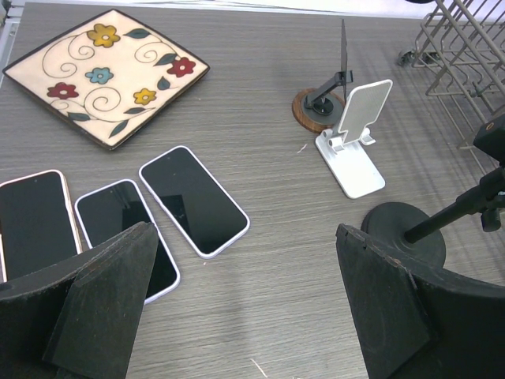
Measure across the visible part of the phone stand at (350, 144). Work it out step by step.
True size ≈ 14.4 cm
Endpoints: (347, 195), (355, 87)
Apparent size = √((355 - 347)² + (195 - 87)²) = 108 px
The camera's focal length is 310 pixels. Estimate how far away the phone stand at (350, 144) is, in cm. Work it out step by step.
Depth = focal length · true size / apparent size = 310 · 14.4 / 108 = 41.3 cm
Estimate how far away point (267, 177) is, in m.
0.428
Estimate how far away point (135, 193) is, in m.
0.379
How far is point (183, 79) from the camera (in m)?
0.471
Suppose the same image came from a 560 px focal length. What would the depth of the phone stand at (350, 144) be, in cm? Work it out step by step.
Depth = focal length · true size / apparent size = 560 · 14.4 / 108 = 74.7 cm
